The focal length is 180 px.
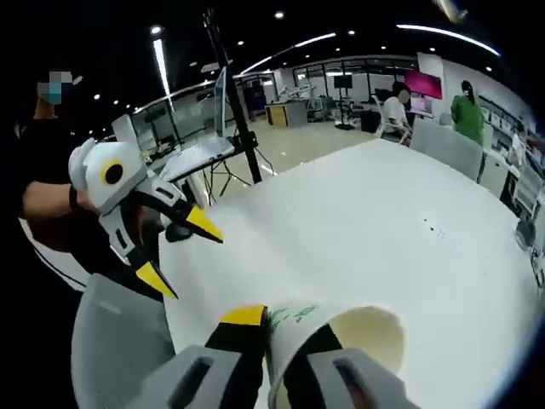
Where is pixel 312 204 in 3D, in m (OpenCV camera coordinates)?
(0.107, -0.038, 0.470)

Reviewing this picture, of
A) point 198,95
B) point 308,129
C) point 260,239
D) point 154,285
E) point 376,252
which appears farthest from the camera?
point 198,95

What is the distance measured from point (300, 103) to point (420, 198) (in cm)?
461.0

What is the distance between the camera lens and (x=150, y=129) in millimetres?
4095

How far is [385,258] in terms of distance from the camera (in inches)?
11.77

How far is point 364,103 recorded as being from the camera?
120.25 inches

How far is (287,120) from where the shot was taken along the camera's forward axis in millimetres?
4019

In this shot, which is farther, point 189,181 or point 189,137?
point 189,137

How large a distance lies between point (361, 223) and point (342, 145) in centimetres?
278.0

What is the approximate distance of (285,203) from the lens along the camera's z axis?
1.628ft

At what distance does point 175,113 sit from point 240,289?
593.1 centimetres

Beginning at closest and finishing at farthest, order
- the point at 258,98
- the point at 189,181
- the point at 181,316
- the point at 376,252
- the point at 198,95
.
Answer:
the point at 181,316 → the point at 376,252 → the point at 189,181 → the point at 198,95 → the point at 258,98

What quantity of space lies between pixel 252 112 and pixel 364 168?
18.808 ft

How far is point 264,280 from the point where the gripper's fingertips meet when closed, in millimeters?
199

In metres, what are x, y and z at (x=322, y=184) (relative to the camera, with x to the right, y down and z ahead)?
(0.155, -0.110, 0.542)

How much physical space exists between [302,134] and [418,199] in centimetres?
359.3

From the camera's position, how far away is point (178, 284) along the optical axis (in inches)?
13.10

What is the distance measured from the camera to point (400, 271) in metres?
0.268

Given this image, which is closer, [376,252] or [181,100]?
[376,252]

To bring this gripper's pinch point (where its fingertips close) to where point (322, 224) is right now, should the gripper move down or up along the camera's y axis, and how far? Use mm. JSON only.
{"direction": "up", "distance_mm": 43}

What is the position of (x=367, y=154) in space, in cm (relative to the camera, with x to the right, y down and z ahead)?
(42.7, -29.3, 69.2)

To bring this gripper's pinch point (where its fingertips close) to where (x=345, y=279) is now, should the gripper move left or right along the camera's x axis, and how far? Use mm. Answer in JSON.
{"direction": "right", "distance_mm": 117}

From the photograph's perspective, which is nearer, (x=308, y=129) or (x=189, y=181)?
(x=189, y=181)

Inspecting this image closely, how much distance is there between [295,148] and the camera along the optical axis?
2815 millimetres

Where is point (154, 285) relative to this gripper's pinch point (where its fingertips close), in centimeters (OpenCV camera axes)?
(-13.2, 1.2, 1.7)

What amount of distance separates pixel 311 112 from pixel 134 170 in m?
5.205

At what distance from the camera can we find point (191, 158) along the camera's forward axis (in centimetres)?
53.8
